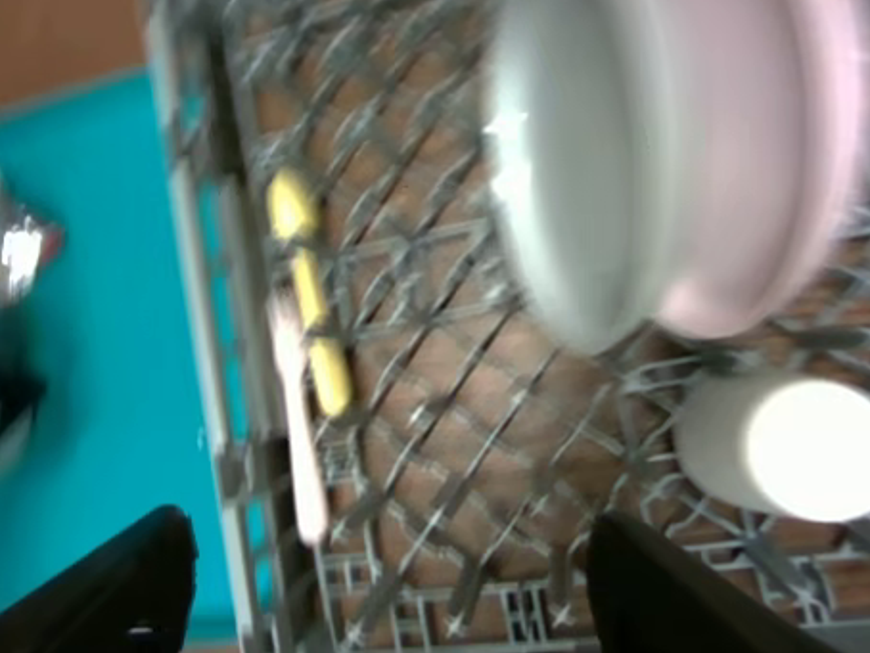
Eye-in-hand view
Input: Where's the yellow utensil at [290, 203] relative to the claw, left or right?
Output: Left
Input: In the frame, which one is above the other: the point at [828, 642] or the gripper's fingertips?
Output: The gripper's fingertips
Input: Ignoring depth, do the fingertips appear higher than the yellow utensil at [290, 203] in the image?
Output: No
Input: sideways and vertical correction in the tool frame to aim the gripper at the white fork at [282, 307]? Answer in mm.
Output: Left 71 mm, down 94 mm
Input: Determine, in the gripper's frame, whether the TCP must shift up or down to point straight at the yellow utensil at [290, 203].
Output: Down
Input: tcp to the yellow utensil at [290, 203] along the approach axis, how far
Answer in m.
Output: Approx. 0.319 m
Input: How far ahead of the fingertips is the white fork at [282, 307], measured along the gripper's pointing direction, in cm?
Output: Approx. 29.7 cm
